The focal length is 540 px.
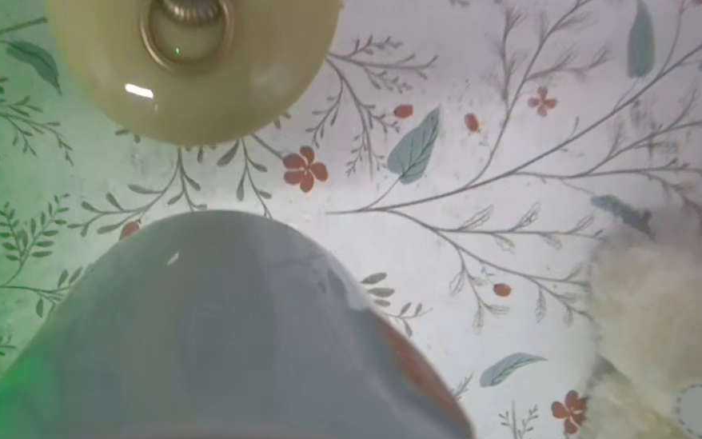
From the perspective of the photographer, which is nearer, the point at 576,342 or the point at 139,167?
the point at 139,167

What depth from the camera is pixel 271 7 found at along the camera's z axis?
0.132m

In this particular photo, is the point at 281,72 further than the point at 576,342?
No

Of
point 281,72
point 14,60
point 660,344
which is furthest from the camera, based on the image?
point 660,344

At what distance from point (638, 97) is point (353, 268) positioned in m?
0.147

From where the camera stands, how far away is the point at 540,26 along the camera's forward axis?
0.260 m

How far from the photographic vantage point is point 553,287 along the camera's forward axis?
0.277 meters

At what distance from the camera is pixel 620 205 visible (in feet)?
0.924

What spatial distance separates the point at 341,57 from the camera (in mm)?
234

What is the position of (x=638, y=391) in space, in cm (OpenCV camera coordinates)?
(11.1, 6.4, 26.1)

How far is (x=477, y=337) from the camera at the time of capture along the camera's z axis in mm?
269

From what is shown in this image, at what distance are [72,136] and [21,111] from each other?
2.3cm

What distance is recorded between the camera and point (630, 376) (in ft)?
0.856

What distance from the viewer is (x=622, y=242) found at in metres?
0.284

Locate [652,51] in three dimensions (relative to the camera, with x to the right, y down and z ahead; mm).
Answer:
(130, -72, 277)

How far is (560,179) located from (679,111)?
0.202ft

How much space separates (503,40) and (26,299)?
233 millimetres

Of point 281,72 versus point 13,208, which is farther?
point 13,208

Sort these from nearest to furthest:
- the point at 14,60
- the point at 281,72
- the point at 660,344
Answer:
the point at 281,72 → the point at 14,60 → the point at 660,344

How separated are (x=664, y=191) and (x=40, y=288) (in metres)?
0.282

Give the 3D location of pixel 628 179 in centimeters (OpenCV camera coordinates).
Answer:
(12.0, -1.9, 28.1)

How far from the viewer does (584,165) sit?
274mm
